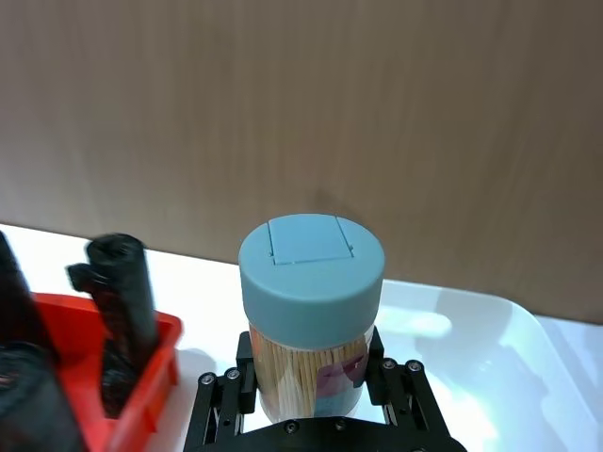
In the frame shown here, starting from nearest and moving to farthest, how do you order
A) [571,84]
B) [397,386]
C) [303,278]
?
[303,278] → [397,386] → [571,84]

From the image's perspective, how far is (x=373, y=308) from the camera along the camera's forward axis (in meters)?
0.11

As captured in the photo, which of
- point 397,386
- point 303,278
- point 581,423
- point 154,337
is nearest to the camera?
point 303,278

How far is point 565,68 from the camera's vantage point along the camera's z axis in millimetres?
329

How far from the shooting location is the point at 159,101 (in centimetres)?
41.7

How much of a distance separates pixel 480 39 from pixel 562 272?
0.957ft

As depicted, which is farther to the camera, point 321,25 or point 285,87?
point 285,87

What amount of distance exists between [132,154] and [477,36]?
15.74 inches

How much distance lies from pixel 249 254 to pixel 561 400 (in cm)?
28.3

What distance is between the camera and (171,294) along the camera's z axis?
473 mm

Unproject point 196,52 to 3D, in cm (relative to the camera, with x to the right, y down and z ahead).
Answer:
(-10.7, -18.1, 38.2)

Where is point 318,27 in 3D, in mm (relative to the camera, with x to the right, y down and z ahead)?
(18, -188, 348)

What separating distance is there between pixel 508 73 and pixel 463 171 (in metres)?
0.10

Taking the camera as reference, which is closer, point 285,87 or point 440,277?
point 285,87

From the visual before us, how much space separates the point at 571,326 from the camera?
46.5 cm

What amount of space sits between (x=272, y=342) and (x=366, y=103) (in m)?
0.32

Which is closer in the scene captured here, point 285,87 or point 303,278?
point 303,278

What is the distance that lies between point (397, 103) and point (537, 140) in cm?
14.4

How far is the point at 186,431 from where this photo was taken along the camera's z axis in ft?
1.08

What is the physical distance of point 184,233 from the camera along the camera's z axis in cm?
51.4

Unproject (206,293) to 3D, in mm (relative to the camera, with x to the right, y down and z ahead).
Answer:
(-120, 86, 478)

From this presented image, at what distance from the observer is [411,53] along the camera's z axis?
346 mm

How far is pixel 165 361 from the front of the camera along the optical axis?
30.9 cm
